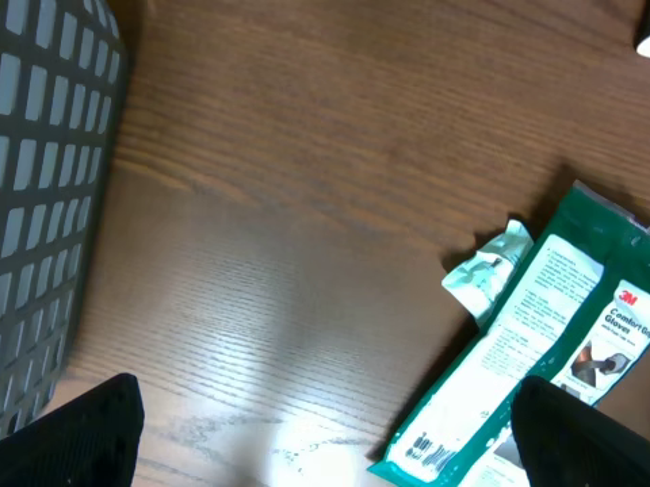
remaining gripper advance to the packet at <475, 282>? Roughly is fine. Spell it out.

nine inches

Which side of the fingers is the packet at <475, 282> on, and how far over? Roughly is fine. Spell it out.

right by five inches

